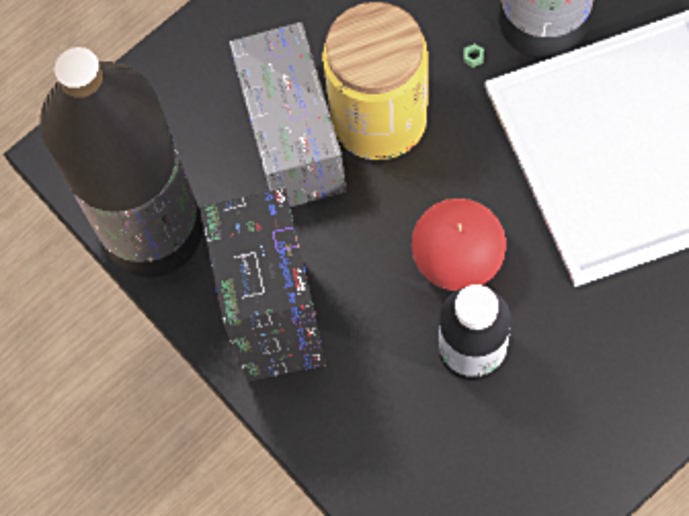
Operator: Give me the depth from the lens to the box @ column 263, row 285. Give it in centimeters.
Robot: 110
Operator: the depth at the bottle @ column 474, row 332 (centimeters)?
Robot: 115
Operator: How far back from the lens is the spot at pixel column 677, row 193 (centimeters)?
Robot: 128
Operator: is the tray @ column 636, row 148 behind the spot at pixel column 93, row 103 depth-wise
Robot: Yes
